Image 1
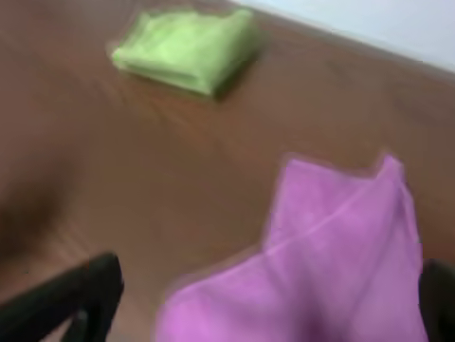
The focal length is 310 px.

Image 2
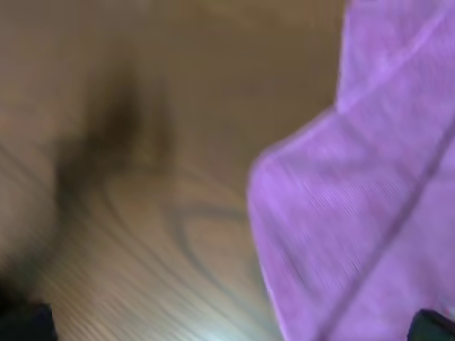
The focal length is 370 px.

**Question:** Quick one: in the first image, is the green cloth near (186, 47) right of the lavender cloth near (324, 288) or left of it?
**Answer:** left

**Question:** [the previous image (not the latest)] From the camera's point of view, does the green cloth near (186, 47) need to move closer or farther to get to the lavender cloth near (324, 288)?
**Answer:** closer

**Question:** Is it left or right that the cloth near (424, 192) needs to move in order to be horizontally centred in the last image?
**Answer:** left

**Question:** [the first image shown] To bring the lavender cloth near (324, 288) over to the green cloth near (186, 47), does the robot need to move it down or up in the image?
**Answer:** up

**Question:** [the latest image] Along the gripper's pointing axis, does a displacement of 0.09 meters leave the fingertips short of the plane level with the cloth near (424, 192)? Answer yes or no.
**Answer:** yes

